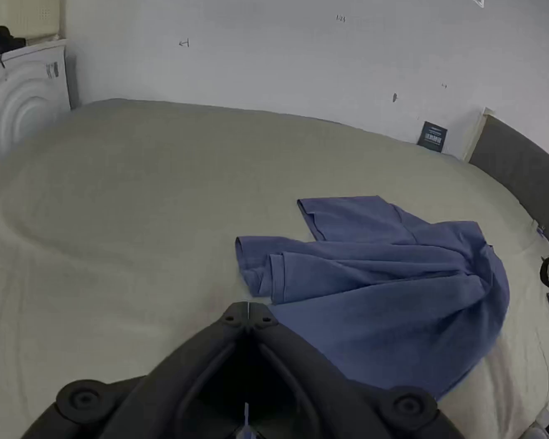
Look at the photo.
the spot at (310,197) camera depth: 446 mm.
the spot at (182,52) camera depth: 786 mm.
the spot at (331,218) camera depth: 392 mm.
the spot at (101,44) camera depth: 691 mm.
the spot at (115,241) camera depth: 279 mm.
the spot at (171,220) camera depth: 333 mm.
